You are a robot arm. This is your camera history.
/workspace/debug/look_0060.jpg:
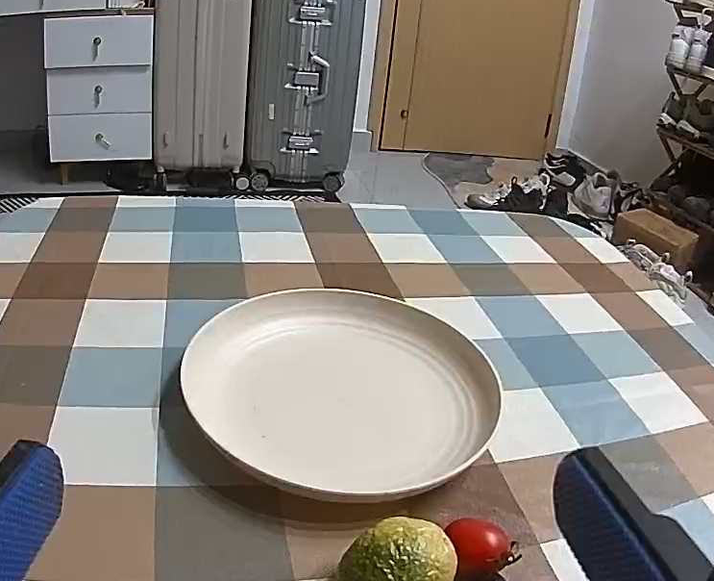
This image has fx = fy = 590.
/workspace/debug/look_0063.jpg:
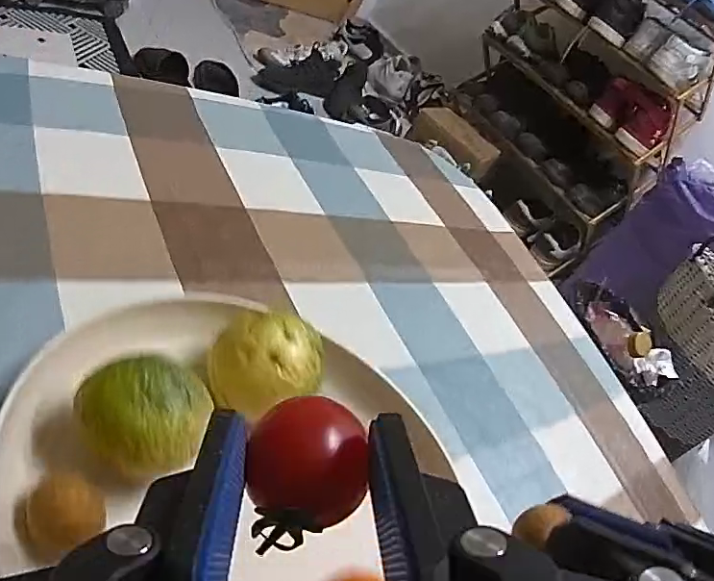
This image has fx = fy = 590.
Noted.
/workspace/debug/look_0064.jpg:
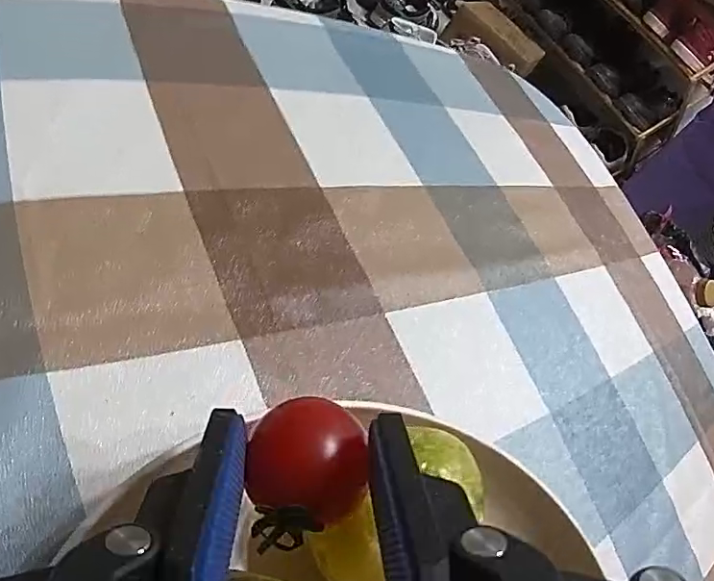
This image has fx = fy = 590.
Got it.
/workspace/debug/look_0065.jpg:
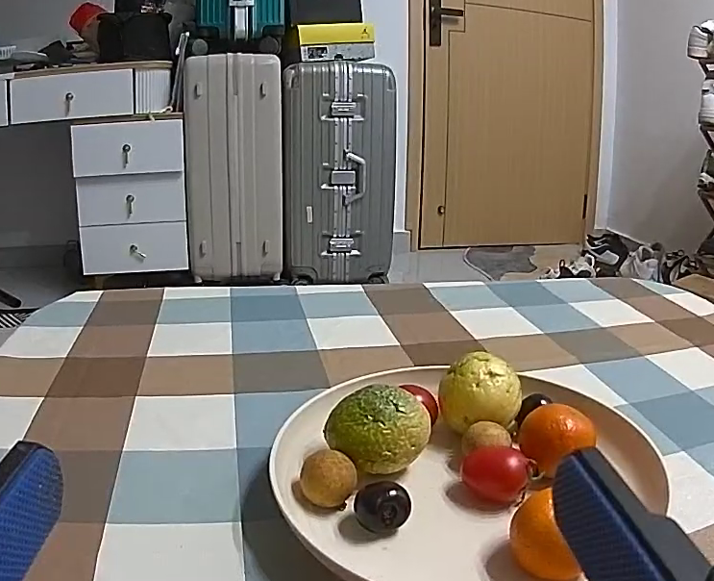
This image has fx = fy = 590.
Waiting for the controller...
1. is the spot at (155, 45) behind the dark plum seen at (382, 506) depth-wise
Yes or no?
Yes.
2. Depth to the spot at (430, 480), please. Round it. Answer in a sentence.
The distance from the camera to the spot at (430, 480) is 29 centimeters.
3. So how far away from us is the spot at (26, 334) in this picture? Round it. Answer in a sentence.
The camera's distance to the spot at (26, 334) comes out to 45 centimeters.
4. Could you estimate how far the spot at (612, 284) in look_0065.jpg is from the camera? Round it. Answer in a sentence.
Seen from the camera, the spot at (612, 284) in look_0065.jpg lies at a depth of 64 centimeters.
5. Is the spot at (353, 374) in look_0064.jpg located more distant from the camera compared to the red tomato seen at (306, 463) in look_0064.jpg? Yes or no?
Yes.
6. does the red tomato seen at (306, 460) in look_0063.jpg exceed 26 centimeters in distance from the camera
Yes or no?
No.
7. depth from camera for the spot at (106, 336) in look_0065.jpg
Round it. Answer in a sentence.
The depth of the spot at (106, 336) in look_0065.jpg is 46 centimeters.
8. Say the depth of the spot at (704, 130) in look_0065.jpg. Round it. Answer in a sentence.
The camera sees the spot at (704, 130) in look_0065.jpg at a depth of 165 centimeters.
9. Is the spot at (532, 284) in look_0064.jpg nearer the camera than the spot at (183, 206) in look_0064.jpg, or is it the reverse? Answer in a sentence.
Of the spot at (532, 284) in look_0064.jpg and the spot at (183, 206) in look_0064.jpg, the shallower in depth is the spot at (183, 206) in look_0064.jpg.
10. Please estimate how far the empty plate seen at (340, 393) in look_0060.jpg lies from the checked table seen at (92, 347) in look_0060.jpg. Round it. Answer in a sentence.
The distance from the empty plate seen at (340, 393) in look_0060.jpg to the checked table seen at (92, 347) in look_0060.jpg is 18 centimeters.
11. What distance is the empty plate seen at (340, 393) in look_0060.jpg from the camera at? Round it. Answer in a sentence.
The empty plate seen at (340, 393) in look_0060.jpg has a depth from the camera of 38 centimeters.
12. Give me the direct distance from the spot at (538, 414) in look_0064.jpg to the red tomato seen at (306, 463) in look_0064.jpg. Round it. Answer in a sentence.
A string stretched from the spot at (538, 414) in look_0064.jpg to the red tomato seen at (306, 463) in look_0064.jpg would measure 16 centimeters.
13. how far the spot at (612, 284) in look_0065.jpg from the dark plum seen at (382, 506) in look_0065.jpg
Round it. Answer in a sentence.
The actual distance between the spot at (612, 284) in look_0065.jpg and the dark plum seen at (382, 506) in look_0065.jpg is close to 49 centimeters.
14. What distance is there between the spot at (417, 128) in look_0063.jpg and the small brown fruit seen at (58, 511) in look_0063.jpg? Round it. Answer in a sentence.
A straight line from the spot at (417, 128) in look_0063.jpg to the small brown fruit seen at (58, 511) in look_0063.jpg would be 161 centimeters long.
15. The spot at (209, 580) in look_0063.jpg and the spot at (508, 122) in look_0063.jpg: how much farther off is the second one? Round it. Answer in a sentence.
The additional distance from the camera to the spot at (508, 122) in look_0063.jpg, beyond the spot at (209, 580) in look_0063.jpg, is 163 centimeters.
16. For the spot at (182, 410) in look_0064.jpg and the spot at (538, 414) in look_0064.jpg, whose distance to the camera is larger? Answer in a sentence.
Between the spot at (182, 410) in look_0064.jpg and the spot at (538, 414) in look_0064.jpg, the greater distance from the camera belongs to the spot at (538, 414) in look_0064.jpg.
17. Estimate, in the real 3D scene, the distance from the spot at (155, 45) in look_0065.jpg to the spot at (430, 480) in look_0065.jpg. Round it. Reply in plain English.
Straight-line distance, the spot at (155, 45) in look_0065.jpg to the spot at (430, 480) in look_0065.jpg: 171 centimeters.
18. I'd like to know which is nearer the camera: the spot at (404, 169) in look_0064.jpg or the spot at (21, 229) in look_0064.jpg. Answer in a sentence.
For the spot at (404, 169) in look_0064.jpg versus the spot at (21, 229) in look_0064.jpg, closer to the camera is the spot at (21, 229) in look_0064.jpg.
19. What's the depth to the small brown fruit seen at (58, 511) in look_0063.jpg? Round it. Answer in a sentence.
The distance between the lens and the small brown fruit seen at (58, 511) in look_0063.jpg is 16 centimeters.
